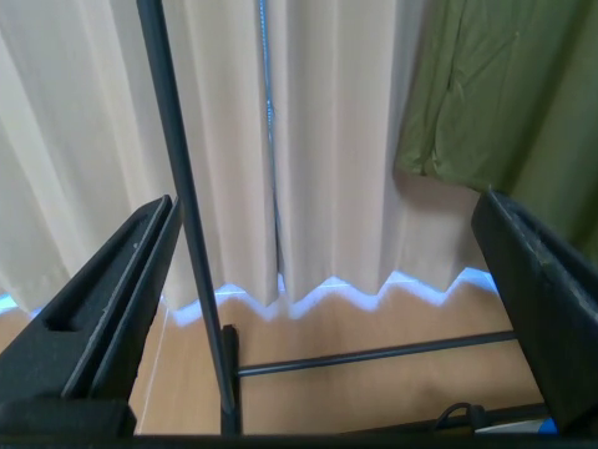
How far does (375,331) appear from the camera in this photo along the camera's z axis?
84.2 cm

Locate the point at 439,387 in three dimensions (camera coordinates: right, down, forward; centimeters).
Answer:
(26.3, 30.4, 75.8)

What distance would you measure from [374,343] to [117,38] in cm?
68.4

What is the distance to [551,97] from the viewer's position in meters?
0.485

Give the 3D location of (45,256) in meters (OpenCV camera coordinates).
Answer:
(-0.500, 0.063, 0.798)

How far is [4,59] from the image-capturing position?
0.523m

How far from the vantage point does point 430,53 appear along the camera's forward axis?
0.541 m

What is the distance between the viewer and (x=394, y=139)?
2.119 ft

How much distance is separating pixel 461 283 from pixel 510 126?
501 millimetres

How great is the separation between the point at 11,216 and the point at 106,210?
17.9 cm

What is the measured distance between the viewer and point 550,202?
52.1cm

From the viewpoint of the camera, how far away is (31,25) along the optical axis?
51.4cm

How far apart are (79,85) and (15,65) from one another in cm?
7.5

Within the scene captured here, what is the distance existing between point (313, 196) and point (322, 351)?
31.7cm

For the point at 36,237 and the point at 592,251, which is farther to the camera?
the point at 36,237

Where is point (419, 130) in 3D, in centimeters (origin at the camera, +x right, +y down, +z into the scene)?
(17.6, -13.8, 59.3)

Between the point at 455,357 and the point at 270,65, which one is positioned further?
the point at 455,357

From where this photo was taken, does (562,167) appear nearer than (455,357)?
Yes

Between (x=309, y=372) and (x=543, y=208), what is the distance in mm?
493

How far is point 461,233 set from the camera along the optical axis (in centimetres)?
82.2

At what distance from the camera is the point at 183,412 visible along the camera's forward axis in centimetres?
72.7
